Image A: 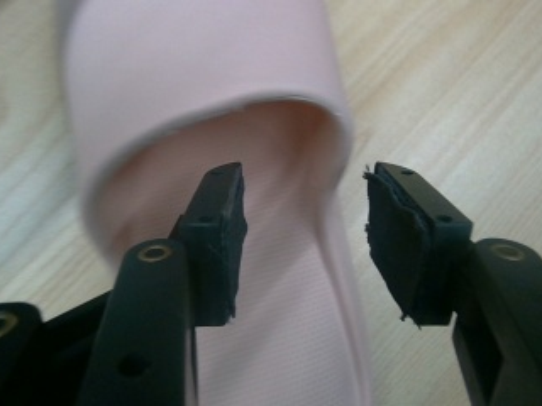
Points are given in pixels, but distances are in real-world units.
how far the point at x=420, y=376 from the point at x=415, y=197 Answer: about 12.0 centimetres
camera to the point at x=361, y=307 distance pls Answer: about 16.8 centimetres
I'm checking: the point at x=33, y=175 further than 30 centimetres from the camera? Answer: no
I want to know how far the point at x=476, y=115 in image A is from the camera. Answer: about 17.6 centimetres
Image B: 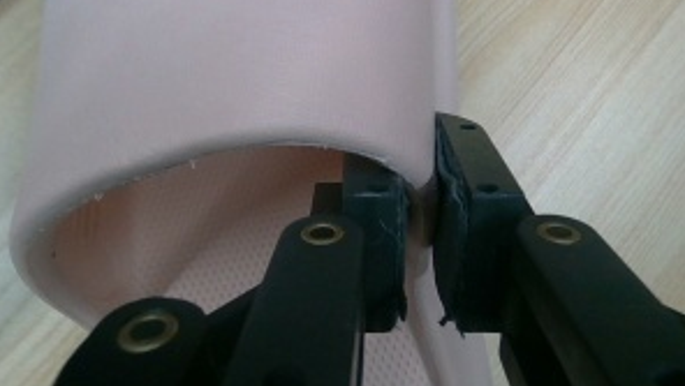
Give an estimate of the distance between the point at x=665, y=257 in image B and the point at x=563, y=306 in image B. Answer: about 17.1 centimetres
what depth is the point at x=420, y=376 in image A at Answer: about 16.8 centimetres
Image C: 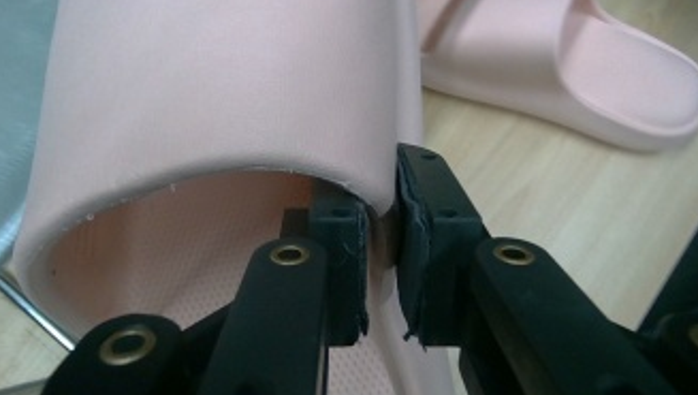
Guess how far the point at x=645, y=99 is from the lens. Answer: about 34.5 centimetres
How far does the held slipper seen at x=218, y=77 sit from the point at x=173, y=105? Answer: about 1.1 centimetres
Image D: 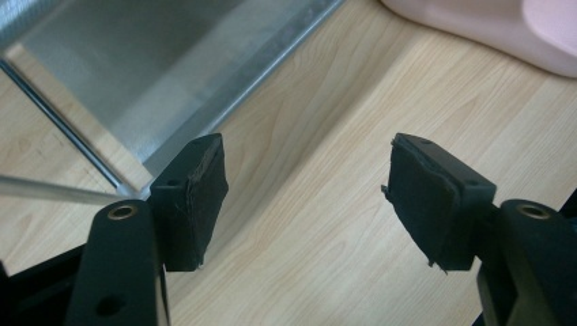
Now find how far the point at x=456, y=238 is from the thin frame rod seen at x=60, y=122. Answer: about 34.2 centimetres
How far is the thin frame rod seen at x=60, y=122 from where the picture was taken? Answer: about 28.4 centimetres
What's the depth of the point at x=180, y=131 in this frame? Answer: about 28.1 centimetres
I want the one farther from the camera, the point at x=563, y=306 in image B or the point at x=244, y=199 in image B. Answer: the point at x=244, y=199 in image B
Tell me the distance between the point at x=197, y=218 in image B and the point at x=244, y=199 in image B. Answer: about 1.8 centimetres
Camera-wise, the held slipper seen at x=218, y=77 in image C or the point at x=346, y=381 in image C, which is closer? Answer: the held slipper seen at x=218, y=77 in image C
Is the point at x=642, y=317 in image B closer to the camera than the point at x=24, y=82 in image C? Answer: yes
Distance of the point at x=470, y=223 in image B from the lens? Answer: about 8.4 centimetres
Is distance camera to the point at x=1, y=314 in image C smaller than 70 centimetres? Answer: yes
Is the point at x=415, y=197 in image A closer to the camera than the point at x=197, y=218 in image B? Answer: yes
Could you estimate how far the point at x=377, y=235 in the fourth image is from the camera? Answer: about 26.4 centimetres
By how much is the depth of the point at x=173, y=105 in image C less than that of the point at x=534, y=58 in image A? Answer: 8.4 centimetres
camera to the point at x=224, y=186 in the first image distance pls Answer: about 9.4 centimetres
